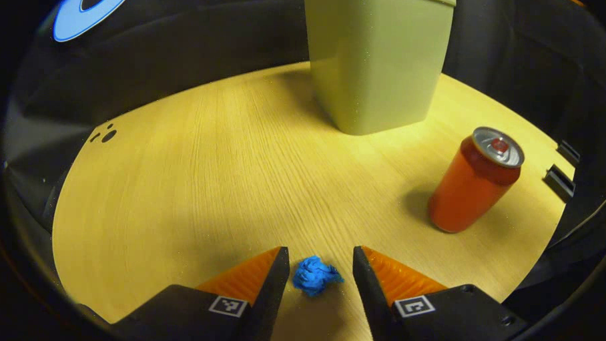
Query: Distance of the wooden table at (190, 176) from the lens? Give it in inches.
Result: 11 inches
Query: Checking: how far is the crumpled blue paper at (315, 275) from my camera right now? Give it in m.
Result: 0.16 metres
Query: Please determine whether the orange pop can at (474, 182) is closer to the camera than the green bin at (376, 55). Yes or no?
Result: yes
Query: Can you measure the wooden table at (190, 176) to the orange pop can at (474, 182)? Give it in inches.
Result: 13 inches
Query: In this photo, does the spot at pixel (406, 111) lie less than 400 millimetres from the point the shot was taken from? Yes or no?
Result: yes
